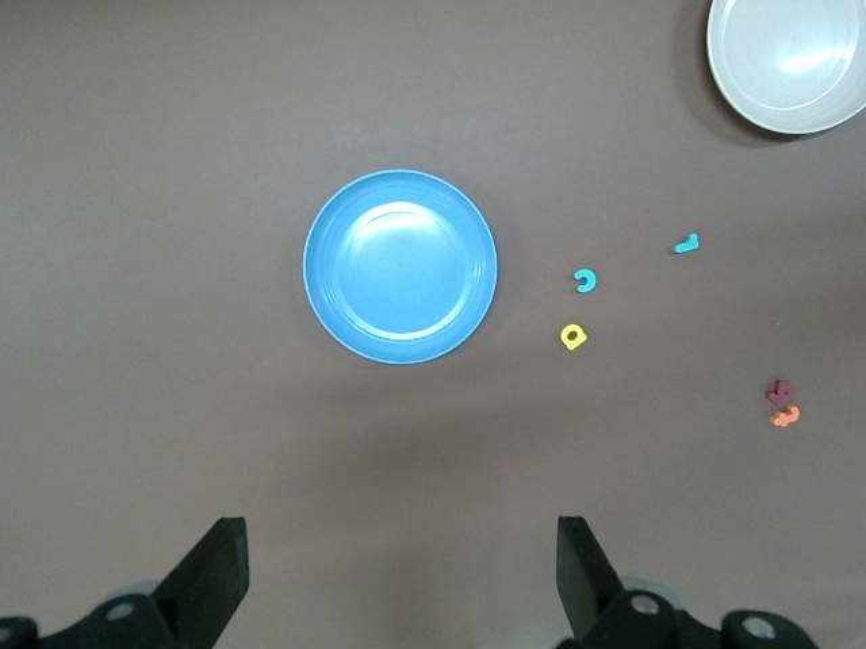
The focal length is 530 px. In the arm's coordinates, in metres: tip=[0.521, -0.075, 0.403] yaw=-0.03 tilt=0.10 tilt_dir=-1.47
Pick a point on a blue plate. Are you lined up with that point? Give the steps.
Blue plate: at (401, 250)
Going straight down, the gripper lands at: (422, 317)
Error right in the image ≈ -0.020 m
Error up in the image ≈ 0.070 m
Image right, in the arm's axes = (cos(yaw), sin(yaw)) = (cos(-0.03), sin(-0.03)) = (1.000, -0.030)
Image up, in the arm's axes = (-sin(yaw), cos(yaw)) = (0.030, 1.000)
Move = error right * image right + error up * image up = -0.020 * (1.000, -0.030) + 0.070 * (0.030, 1.000) = (-0.018, 0.071) m
New position = tip + move = (0.521, -0.075) + (-0.018, 0.071) = (0.503, -0.004) m
Length of the move = sqrt((-0.018)^2 + 0.071^2) = 0.073 m
Lined up (within 0.02 m)? 0.073 >= 0.02, so no
